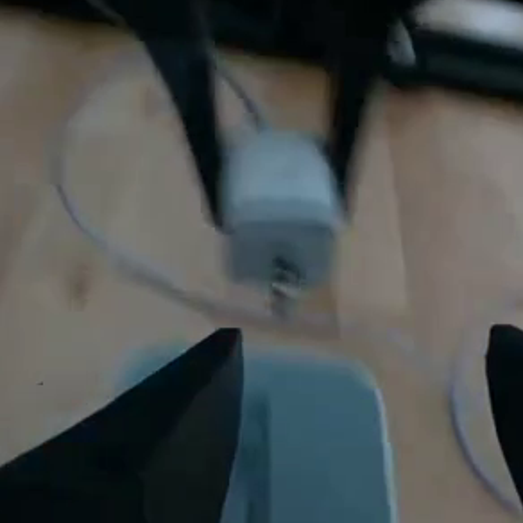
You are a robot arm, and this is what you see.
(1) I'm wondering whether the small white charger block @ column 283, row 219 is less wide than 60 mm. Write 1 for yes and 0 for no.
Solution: 1
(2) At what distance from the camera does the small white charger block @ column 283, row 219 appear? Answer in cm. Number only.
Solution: 15.6
